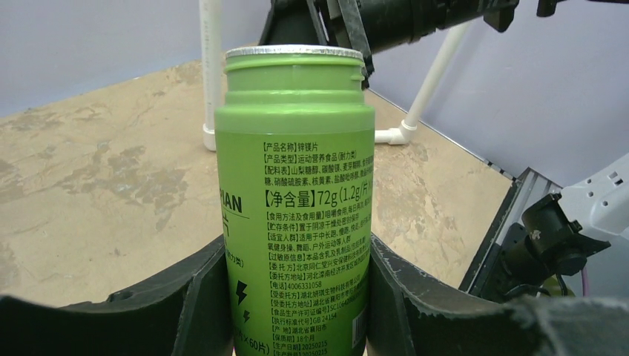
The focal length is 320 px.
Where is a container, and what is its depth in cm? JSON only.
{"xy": [295, 118], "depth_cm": 7.8}
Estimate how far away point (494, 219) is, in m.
0.588
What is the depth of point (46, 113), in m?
0.532
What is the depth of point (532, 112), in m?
0.650
